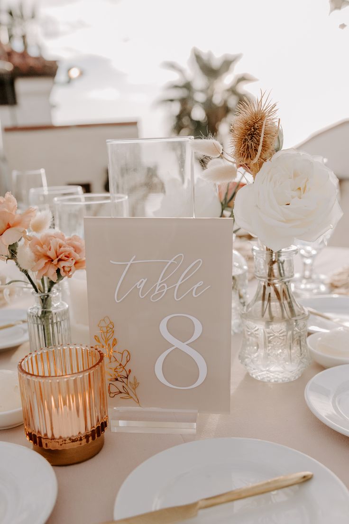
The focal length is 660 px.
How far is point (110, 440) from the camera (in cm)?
57.0
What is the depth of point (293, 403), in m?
0.612
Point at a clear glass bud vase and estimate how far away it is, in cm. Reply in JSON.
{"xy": [274, 321], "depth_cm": 65.1}
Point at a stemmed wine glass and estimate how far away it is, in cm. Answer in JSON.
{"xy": [308, 272], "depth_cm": 100.6}
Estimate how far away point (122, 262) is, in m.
0.586
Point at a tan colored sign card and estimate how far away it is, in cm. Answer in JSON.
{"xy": [161, 309], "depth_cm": 58.7}
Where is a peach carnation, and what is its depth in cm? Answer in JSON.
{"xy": [57, 255], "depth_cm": 61.5}
